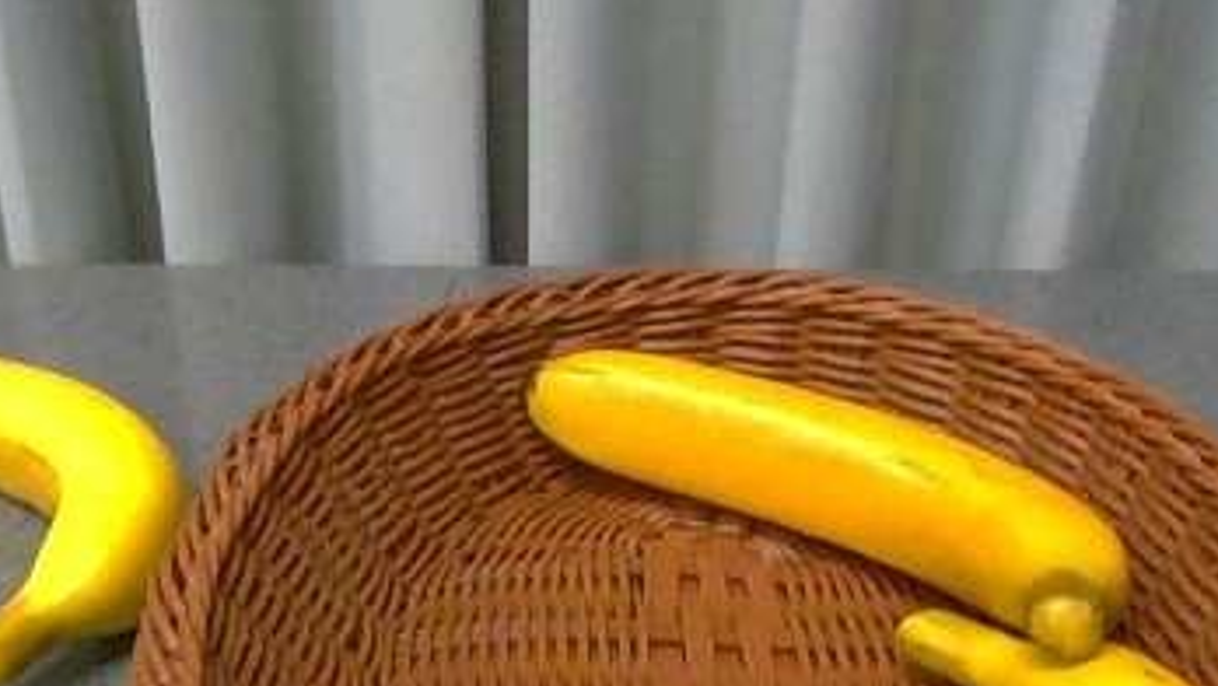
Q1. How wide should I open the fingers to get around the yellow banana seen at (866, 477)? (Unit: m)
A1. 0.038

